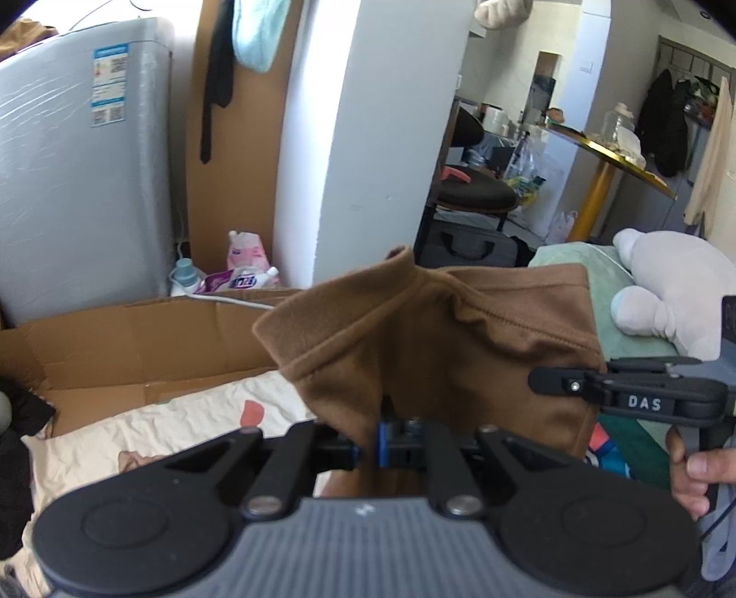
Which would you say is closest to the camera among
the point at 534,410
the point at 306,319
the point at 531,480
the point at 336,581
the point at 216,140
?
the point at 336,581

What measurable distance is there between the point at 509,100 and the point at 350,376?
3.75 m

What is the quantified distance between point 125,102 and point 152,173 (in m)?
0.17

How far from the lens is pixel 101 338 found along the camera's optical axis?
1.927 feet

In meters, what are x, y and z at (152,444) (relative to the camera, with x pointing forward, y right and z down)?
(0.571, -0.433, 0.242)

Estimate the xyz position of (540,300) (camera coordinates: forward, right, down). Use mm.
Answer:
(217, 124, -18)

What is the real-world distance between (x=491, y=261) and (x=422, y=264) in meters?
0.23

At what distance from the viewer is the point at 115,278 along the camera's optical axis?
0.57 m

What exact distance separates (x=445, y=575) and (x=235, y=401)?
0.73 m

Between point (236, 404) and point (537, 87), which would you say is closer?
point (236, 404)

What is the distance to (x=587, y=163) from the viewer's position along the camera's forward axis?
5.522ft

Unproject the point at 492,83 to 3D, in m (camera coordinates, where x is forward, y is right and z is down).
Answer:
(2.787, 1.370, -2.580)

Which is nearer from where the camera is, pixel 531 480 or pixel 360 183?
pixel 531 480

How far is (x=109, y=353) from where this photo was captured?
614mm

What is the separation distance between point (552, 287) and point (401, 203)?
0.51 metres

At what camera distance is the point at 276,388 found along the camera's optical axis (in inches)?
29.03

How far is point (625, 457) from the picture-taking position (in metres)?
0.44

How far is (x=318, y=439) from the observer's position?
0.322 feet

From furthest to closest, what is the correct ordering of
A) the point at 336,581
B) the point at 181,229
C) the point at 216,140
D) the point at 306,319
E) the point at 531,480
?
the point at 181,229 → the point at 216,140 → the point at 306,319 → the point at 531,480 → the point at 336,581

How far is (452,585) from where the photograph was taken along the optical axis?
0.04 m

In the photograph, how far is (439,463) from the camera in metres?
0.07

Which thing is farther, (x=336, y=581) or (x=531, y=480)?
(x=531, y=480)

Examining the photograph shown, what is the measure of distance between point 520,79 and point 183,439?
150.21 inches
